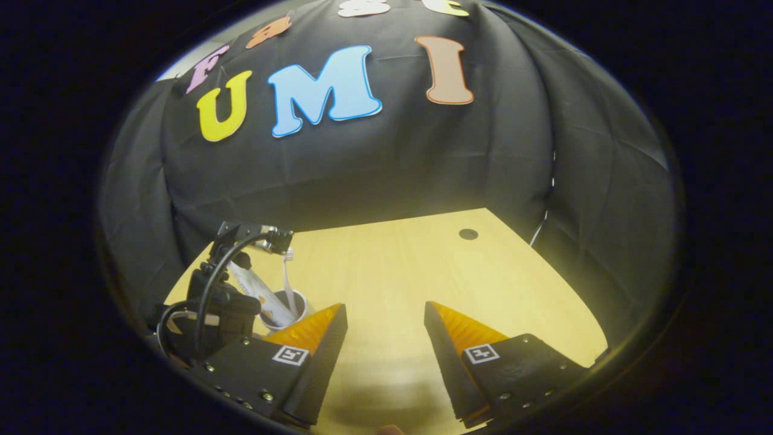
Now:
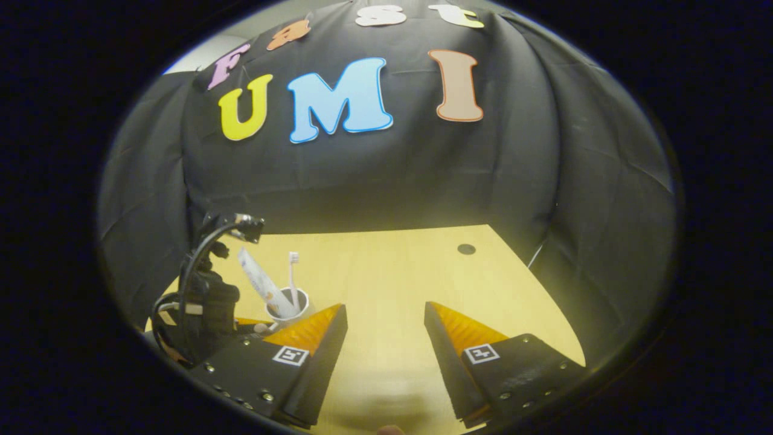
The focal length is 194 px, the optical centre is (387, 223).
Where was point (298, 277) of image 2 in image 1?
[293, 276]
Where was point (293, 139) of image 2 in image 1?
[276, 133]
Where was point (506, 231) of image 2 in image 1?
[505, 212]
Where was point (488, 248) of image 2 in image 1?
[490, 231]
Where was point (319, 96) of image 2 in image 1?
[301, 87]
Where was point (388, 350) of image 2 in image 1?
[407, 348]
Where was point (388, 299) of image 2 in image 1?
[396, 293]
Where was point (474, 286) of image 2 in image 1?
[483, 271]
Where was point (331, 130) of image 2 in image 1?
[315, 120]
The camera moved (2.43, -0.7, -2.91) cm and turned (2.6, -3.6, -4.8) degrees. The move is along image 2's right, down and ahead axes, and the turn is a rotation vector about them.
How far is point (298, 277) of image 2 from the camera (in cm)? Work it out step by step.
Same point in image 1: (293, 276)
Lens distortion: too large to triangulate
Estimated depth ≈ 45.7 cm
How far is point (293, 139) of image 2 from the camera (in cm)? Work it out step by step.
Same point in image 1: (276, 133)
Lens distortion: too large to triangulate
Estimated depth ≈ 55.4 cm
